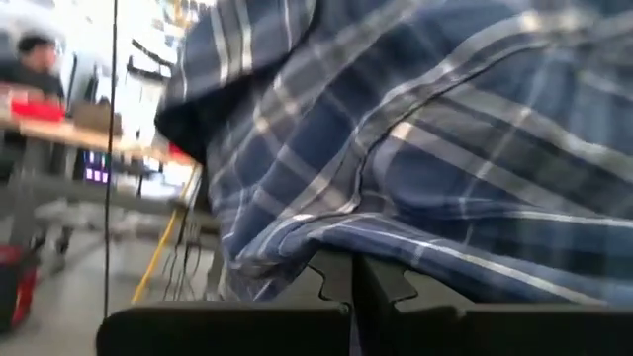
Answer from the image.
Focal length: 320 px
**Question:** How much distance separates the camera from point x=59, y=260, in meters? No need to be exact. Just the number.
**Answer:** 2.24

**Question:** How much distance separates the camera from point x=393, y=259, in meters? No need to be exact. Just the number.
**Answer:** 0.08

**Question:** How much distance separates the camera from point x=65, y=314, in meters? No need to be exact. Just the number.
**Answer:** 1.76

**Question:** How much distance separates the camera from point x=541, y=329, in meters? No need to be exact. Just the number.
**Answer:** 0.04

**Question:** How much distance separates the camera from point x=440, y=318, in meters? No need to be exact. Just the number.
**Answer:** 0.04

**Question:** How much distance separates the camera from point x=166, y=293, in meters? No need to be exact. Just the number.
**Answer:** 2.13

